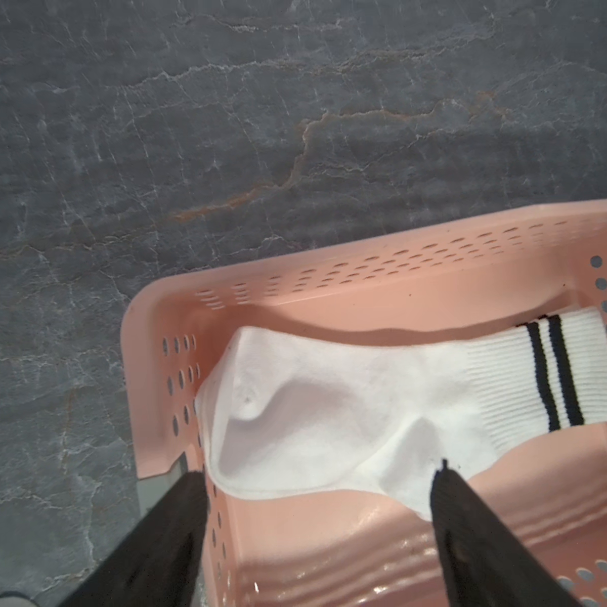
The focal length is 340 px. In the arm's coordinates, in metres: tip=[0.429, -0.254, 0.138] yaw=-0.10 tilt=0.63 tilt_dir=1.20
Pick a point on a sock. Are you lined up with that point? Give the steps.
Sock: at (320, 416)
Spot straight below the gripper: (282, 427)
Offset right in the picture ~ 0.022 m
Offset up in the picture ~ 0.002 m
Picture right, in the arm's axes = (cos(yaw), sin(yaw)) = (cos(-0.10), sin(-0.10)) = (0.995, -0.100)
Picture up, in the arm's axes = (-sin(yaw), cos(yaw)) = (0.100, 0.995)
Move = offset right * picture right + offset up * picture up = 0.022 * (0.995, -0.100) + 0.002 * (0.100, 0.995) = (0.022, 0.000) m
Goal = tip + move = (0.429, -0.254) + (0.022, 0.000) = (0.451, -0.254) m
Distance to move = sqrt(0.022**2 + 0.000**2) = 0.022 m
Lined up (within 0.02 m)? 0.022 >= 0.02, so no
